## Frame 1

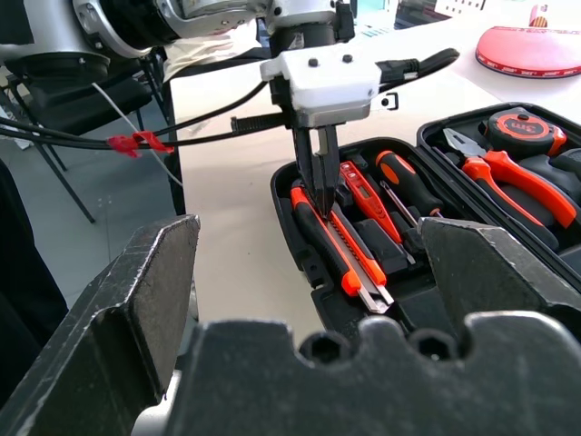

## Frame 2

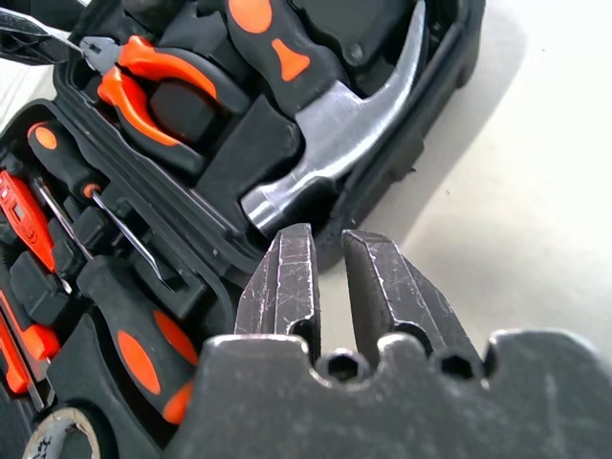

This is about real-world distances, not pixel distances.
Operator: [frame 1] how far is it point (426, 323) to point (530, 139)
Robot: 21.1 cm
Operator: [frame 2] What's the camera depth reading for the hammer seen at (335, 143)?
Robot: It's roughly 14.1 cm from the lens.
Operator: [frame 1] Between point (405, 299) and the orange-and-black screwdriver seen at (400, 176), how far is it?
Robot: Best guess: 11.9 cm.
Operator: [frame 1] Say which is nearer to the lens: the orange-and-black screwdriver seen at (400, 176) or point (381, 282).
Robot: point (381, 282)
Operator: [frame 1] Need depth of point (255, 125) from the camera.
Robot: The camera is 27.2 cm from point (255, 125).
